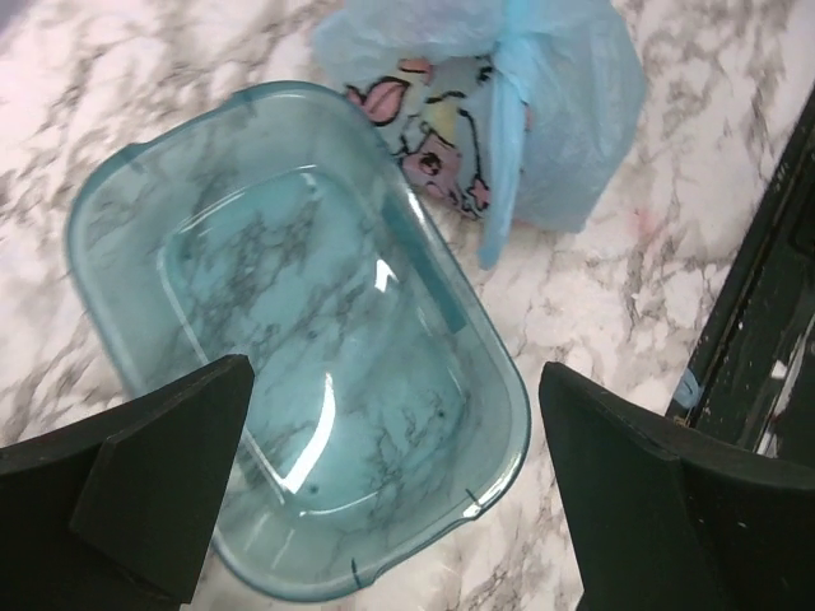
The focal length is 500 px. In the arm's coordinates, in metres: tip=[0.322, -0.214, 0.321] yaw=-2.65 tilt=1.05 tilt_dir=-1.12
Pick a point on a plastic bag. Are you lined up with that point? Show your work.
Plastic bag: pixel (504, 102)
Going straight down, the gripper lands at: (383, 390)
Offset right in the image ≈ 0.081 m
Offset up in the image ≈ 0.195 m
Image right, in the arm's axes = (cos(yaw), sin(yaw)) = (cos(-2.65), sin(-2.65)) = (-0.882, -0.472)
Image up, in the arm's axes = (-sin(yaw), cos(yaw)) = (0.472, -0.882)
Move = offset right × image right + offset up × image up = 0.081 × (-0.882, -0.472) + 0.195 × (0.472, -0.882) = (0.021, -0.210) m
New position = tip + move = (0.322, -0.214) + (0.021, -0.210) = (0.343, -0.424) m
Length of the move = √(0.021² + (-0.210)²) = 0.211 m
Lined up (within 0.02 m)? 0.211 ≥ 0.02, so no
